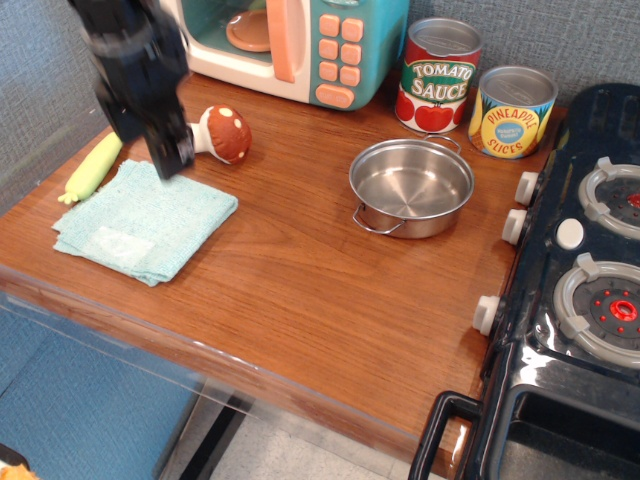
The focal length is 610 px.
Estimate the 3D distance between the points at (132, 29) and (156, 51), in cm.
2.7
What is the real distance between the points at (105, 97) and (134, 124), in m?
0.036
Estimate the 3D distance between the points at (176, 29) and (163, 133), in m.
0.067
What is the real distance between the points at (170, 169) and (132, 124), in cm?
5.9
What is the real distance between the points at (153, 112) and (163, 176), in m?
0.049
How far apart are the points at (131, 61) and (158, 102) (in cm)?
3.6
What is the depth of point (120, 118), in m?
0.455
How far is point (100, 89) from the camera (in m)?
0.438
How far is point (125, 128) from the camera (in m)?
0.465
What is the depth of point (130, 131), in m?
0.470
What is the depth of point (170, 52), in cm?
39.7
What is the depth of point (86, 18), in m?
0.358
